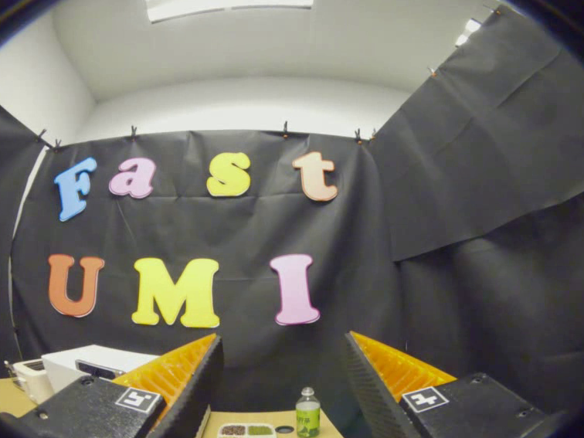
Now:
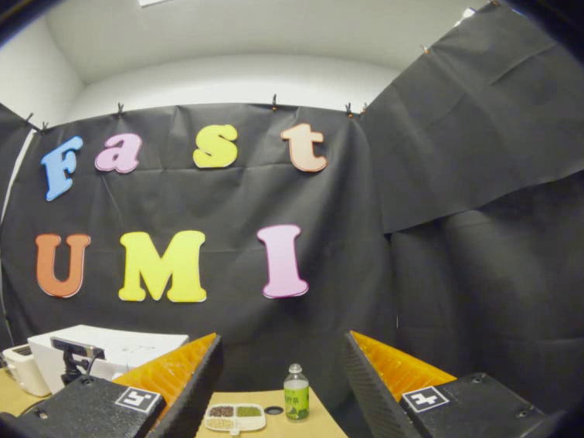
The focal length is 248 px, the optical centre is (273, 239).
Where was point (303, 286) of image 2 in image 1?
[315, 313]
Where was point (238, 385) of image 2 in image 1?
[250, 405]
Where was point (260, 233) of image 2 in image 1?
[273, 263]
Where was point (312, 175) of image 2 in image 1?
[323, 204]
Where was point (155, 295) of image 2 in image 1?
[168, 320]
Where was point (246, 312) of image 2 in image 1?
[259, 338]
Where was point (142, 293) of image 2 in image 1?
[155, 317]
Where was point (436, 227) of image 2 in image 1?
[445, 256]
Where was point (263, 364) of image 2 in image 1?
[276, 387]
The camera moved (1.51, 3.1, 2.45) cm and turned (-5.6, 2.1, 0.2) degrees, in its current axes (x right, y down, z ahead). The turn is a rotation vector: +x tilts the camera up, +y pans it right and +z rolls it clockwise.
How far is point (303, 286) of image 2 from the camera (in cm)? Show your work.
Same point in image 1: (315, 313)
Lens distortion: too large to triangulate
Estimated depth ≈ 88.6 cm
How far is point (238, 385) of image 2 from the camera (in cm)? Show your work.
Same point in image 1: (250, 405)
Lens distortion: too large to triangulate
Estimated depth ≈ 78.0 cm
